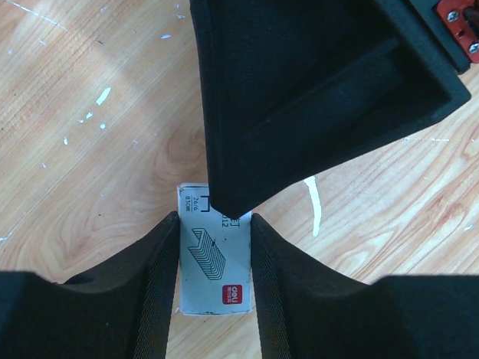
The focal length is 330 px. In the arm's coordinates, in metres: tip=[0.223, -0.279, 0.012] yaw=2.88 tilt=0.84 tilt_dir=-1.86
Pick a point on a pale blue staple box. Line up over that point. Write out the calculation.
Pale blue staple box: at (214, 259)
Spot straight below the gripper: (214, 219)
Error right in the picture ~ 0.000 m
Error up in the picture ~ -0.016 m
Picture right, in the arm's axes = (cos(yaw), sin(yaw)) = (cos(2.88), sin(2.88)) = (-0.966, 0.259)
Picture up, in the arm's axes = (-sin(yaw), cos(yaw)) = (-0.259, -0.966)
Move = error right * picture right + error up * picture up = 0.000 * (-0.966, 0.259) + (-0.016) * (-0.259, -0.966) = (0.004, 0.015) m
New position = tip + move = (0.223, -0.279) + (0.004, 0.015) = (0.227, -0.264) m
Length of the move = sqrt(0.004**2 + 0.015**2) = 0.016 m
Already lined up (within 0.02 m)? 0.016 < 0.02, so yes
